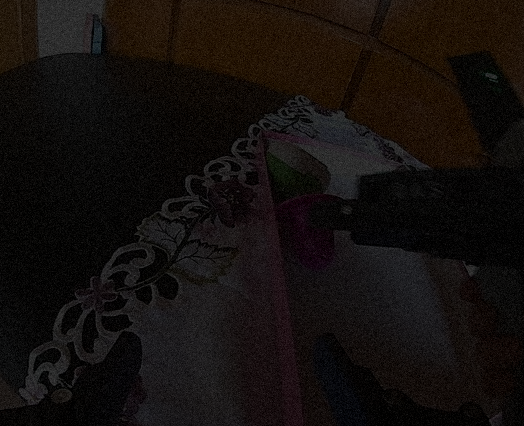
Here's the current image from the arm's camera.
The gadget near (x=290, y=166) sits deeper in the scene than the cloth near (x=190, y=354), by 85 mm.
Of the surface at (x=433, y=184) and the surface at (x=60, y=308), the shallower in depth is the surface at (x=433, y=184).
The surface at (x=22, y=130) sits 282 mm from the camera.
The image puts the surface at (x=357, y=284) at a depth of 217 mm.
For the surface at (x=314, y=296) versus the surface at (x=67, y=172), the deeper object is the surface at (x=67, y=172).
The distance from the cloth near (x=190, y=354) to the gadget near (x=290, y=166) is 157 mm.
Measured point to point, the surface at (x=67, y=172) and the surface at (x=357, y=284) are 279 mm apart.
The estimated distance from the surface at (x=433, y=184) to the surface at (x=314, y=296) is 124 mm.
